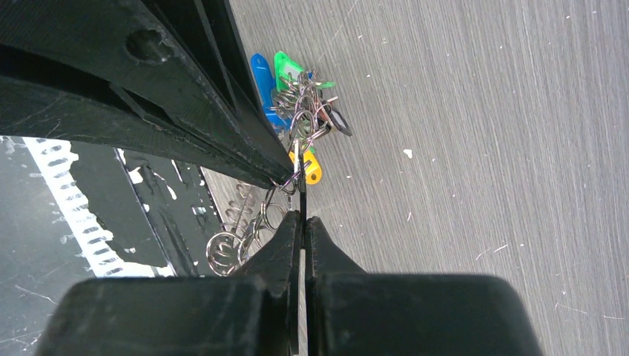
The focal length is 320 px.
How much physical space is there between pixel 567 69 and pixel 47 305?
55.2 cm

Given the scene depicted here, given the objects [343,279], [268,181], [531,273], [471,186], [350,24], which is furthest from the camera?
[531,273]

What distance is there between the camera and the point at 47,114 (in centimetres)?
7.2

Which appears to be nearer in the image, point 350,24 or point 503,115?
point 350,24

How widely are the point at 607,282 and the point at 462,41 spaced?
0.331 metres

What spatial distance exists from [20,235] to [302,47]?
30.2 cm

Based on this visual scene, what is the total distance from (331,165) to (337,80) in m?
0.078

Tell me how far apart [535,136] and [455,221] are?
0.118 metres

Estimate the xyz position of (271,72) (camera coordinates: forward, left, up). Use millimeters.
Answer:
(281, 34, 97)

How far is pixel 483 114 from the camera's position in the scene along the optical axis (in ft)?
1.029

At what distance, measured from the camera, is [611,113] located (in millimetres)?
330

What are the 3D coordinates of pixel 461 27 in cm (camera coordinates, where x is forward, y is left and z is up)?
(29.4, -14.0, 14.4)

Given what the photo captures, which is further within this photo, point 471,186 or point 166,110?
point 471,186

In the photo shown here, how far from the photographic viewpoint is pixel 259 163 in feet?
0.389

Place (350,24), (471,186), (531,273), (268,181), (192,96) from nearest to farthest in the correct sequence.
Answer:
(192,96), (268,181), (350,24), (471,186), (531,273)

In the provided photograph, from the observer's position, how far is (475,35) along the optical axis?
297mm

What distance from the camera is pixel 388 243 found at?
32.9 cm

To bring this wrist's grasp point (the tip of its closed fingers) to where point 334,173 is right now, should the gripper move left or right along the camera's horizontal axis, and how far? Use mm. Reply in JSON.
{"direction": "right", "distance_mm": 26}

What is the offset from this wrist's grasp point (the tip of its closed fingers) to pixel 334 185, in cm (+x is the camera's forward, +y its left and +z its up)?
(16.1, -2.6, 1.5)

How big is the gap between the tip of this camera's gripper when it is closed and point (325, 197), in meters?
0.164

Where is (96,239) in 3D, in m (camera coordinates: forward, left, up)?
(0.292, 0.196, -0.053)

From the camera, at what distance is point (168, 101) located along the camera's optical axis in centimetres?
8.4

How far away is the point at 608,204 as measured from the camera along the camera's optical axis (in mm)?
351

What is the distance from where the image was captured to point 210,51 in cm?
9.4

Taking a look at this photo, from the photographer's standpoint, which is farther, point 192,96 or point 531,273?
point 531,273

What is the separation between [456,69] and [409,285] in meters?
0.319

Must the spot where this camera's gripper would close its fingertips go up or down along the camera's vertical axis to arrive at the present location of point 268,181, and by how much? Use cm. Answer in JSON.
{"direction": "up", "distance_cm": 1.8}
